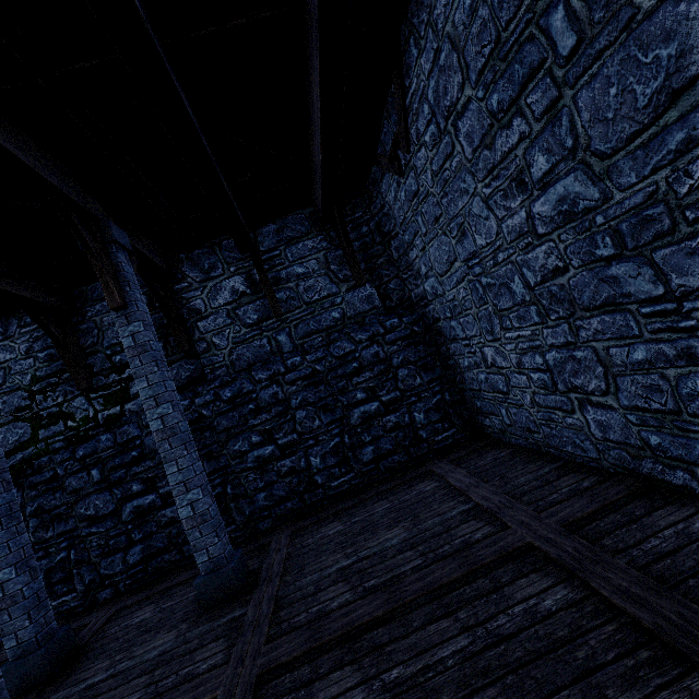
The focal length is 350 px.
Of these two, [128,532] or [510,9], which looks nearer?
[510,9]

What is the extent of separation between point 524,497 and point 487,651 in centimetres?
209

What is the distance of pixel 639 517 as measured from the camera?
9.96 ft

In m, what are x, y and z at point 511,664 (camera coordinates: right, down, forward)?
(1.02, 1.98, 2.20)

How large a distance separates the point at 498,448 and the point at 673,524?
10.6ft

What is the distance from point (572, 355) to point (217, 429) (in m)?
5.99

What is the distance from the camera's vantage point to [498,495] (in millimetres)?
4312

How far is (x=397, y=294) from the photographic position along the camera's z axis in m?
7.78

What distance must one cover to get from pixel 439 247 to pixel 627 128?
3.39m

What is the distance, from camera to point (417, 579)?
3336mm

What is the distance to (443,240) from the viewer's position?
5.57m

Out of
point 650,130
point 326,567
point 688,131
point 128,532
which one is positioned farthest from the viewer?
point 128,532

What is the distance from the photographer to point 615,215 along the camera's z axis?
9.07 feet

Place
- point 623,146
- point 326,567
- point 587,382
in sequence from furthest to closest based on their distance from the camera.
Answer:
point 326,567
point 587,382
point 623,146

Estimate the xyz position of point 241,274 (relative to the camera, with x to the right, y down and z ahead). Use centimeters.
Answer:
(-233, -162, 757)

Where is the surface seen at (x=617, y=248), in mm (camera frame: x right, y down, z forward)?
(2188, -824, 2852)

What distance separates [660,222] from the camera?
2475 mm

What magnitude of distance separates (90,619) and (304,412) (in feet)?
15.4

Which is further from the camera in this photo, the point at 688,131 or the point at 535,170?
the point at 535,170

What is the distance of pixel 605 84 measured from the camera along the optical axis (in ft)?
8.13

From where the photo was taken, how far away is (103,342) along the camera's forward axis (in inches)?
288

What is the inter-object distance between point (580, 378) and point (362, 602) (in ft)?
10.6

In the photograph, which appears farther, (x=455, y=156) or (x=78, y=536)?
(x=78, y=536)
